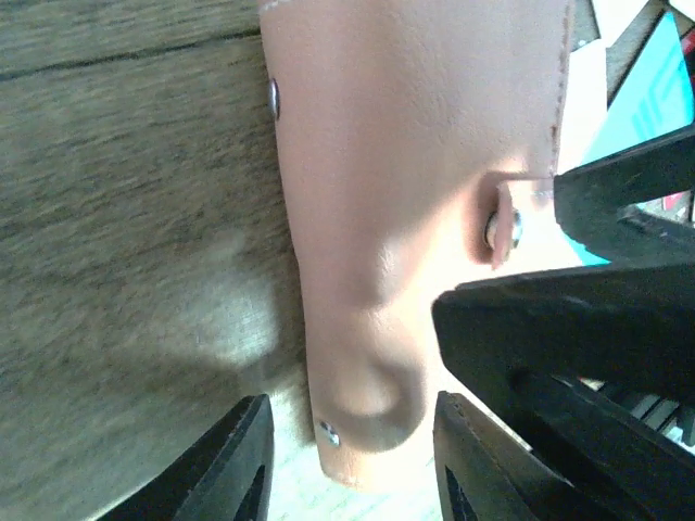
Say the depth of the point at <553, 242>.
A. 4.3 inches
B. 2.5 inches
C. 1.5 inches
A.
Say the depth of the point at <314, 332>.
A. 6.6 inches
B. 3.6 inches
B.
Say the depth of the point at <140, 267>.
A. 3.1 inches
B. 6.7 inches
A.
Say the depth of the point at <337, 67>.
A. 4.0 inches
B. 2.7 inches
B.
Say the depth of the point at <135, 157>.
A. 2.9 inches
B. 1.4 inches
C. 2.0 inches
A.
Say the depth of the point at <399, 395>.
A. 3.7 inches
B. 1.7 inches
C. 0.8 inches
A.
